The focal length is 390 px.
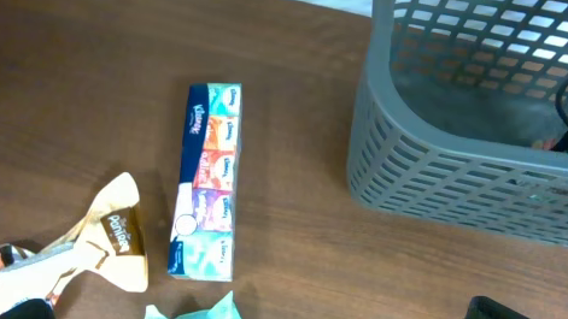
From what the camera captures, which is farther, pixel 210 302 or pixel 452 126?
pixel 452 126

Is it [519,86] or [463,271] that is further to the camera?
[519,86]

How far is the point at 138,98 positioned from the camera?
59.9 cm

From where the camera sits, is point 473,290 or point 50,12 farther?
point 50,12

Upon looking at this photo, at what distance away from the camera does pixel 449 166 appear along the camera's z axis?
333 mm

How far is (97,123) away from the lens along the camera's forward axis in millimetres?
574

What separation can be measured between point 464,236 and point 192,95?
1.414 feet

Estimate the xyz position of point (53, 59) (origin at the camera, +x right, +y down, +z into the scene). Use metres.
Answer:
(-0.364, -0.158, 0.615)

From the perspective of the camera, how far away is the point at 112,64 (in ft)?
2.04

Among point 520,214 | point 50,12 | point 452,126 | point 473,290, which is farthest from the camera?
point 50,12

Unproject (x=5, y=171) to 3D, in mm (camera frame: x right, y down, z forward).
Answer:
(-386, 17, 529)

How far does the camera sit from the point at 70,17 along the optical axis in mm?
655

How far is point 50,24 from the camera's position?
0.65 meters

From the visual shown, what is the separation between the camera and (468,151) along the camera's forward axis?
0.28 m

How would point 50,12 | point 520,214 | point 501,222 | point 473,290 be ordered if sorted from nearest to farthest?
1. point 520,214
2. point 501,222
3. point 473,290
4. point 50,12

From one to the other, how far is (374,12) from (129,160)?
1.274 ft

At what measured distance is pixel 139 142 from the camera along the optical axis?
22.34 inches

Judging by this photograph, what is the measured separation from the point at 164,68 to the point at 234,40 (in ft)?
0.41

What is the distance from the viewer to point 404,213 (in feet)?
1.74

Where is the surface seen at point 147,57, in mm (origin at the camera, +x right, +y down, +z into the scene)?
(-220, -164, 635)

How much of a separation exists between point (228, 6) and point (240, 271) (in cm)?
45.8

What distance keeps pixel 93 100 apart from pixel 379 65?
1.505 ft

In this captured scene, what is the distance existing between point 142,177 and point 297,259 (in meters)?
0.24
